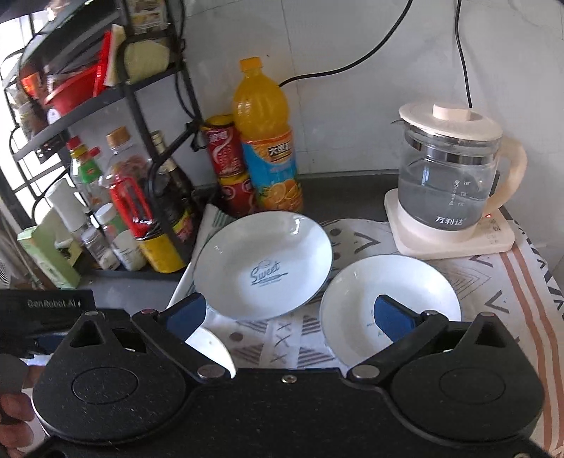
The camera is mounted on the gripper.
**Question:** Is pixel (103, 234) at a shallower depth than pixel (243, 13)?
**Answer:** no

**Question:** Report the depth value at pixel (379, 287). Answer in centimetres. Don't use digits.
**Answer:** thirty-three centimetres

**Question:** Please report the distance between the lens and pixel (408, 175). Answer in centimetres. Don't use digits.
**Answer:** thirty-three centimetres

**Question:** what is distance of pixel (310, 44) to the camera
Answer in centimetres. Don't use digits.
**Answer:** thirty-two centimetres

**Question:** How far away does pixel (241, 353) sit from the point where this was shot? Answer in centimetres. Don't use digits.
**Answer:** thirty centimetres

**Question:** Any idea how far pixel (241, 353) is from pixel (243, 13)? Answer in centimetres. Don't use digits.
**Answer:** forty-eight centimetres

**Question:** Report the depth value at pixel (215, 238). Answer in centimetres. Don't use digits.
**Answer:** forty-one centimetres

